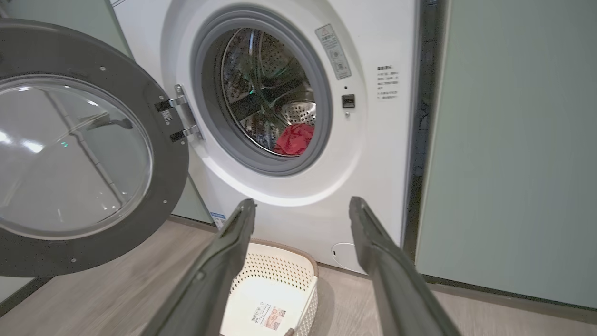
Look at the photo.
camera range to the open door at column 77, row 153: 43.6 cm
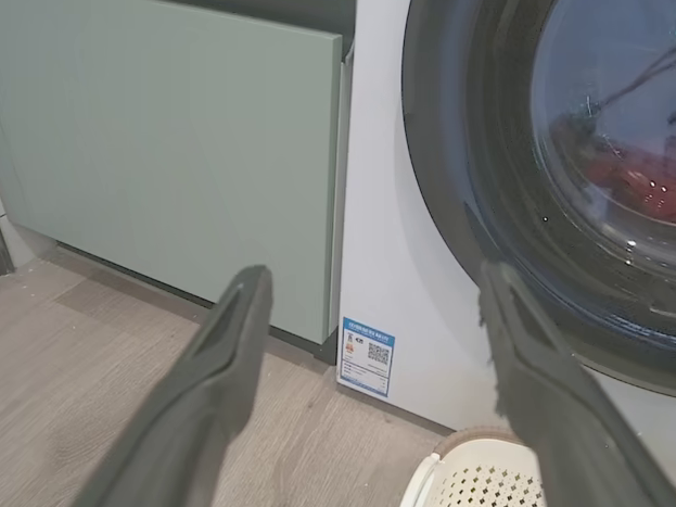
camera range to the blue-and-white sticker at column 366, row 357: 67.4 cm
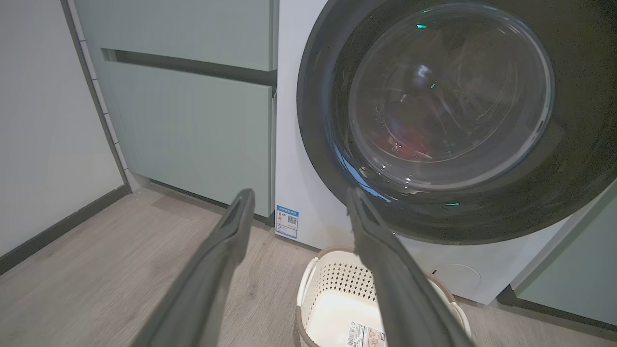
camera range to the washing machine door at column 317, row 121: 47.2 cm
